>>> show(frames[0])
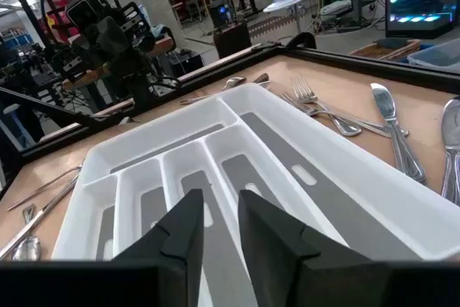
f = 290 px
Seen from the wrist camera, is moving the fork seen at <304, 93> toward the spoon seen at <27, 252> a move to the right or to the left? left
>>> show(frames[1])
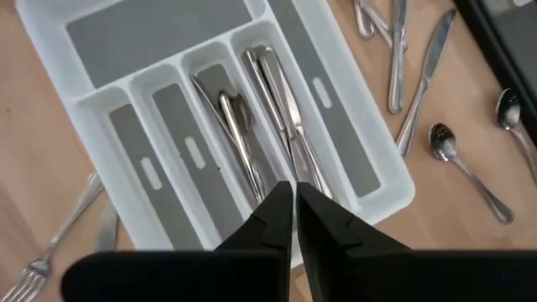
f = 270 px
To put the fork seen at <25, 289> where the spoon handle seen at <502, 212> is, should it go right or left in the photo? right
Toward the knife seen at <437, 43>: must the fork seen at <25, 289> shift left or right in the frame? right
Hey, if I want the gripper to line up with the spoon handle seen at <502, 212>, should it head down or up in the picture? down
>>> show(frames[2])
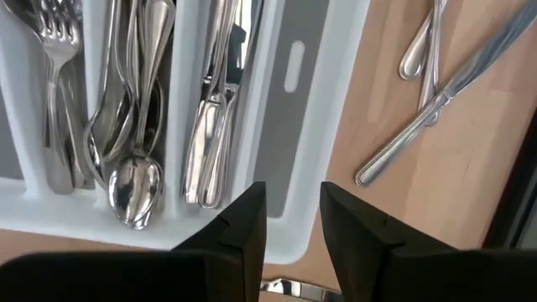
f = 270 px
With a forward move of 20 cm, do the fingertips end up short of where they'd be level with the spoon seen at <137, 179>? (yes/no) no
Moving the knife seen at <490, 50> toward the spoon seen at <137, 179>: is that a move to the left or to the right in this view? left
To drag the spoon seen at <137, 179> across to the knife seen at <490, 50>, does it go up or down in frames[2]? up
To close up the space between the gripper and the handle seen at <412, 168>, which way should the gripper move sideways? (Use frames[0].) right
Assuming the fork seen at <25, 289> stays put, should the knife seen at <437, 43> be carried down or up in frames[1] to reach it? down
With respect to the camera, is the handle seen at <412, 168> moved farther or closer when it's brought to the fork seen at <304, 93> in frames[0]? farther
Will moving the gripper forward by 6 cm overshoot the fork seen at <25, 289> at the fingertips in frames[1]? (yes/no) no
